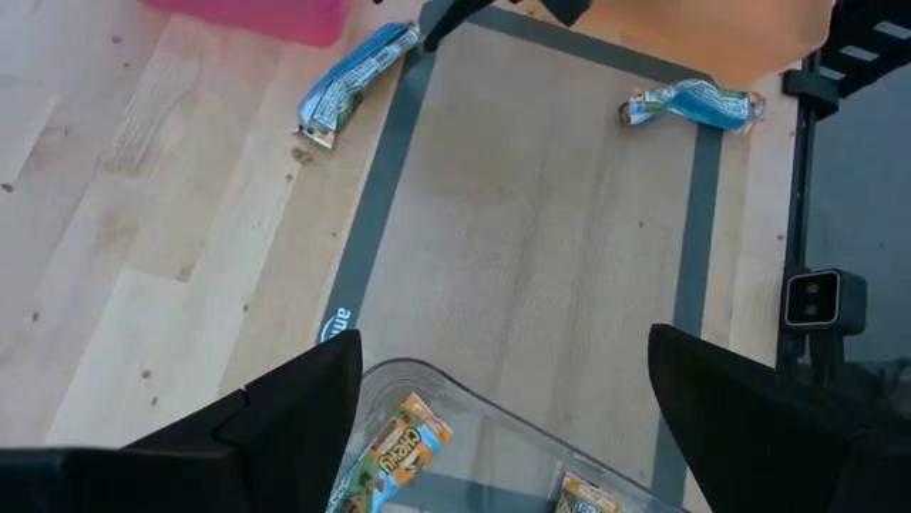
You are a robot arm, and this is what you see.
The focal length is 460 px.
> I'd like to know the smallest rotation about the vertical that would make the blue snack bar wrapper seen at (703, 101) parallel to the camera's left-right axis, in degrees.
About 2°.
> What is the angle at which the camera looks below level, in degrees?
About 75°.
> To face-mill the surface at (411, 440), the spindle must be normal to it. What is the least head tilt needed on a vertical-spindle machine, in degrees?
About 6°.
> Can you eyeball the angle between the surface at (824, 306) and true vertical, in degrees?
About 8°.
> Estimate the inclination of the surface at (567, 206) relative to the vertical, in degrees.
About 90°.
